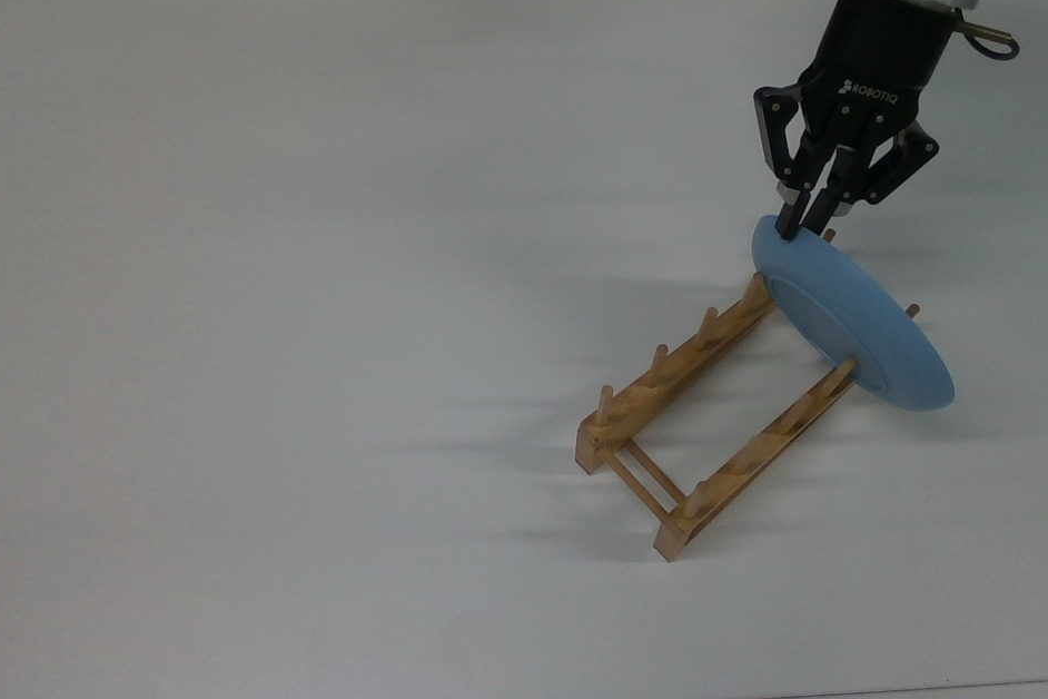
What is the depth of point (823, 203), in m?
0.699
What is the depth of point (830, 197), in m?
0.693
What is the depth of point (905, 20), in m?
0.607
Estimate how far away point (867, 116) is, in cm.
66.1
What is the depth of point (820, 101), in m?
0.653
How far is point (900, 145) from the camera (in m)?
0.681
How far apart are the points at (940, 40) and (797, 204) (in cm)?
14.0
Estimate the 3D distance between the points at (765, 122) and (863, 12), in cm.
9.5
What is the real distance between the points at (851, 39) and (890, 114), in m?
0.066
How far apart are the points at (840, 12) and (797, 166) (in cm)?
10.4
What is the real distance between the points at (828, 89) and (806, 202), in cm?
8.0
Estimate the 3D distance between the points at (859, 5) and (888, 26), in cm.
2.3
